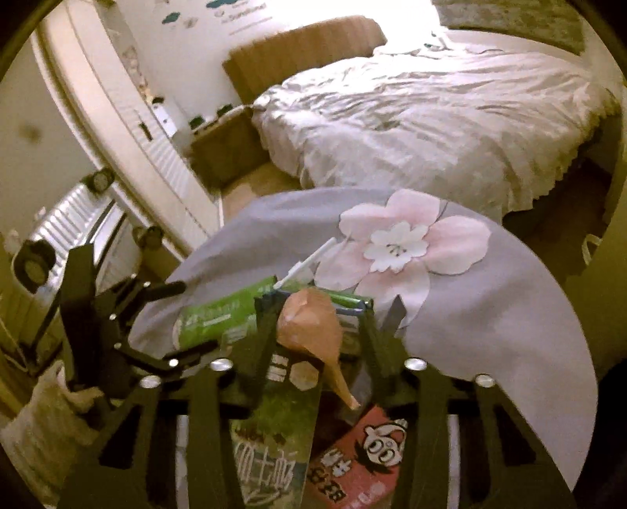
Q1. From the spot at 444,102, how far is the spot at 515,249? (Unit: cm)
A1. 72.6 cm

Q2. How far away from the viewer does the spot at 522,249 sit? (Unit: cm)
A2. 16.2 cm

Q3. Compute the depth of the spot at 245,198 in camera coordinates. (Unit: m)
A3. 1.591 m

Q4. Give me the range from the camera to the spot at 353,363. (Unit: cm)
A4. 14.3 cm

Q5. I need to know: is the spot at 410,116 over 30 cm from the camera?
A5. yes

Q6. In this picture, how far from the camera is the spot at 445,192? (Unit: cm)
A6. 36.3 cm

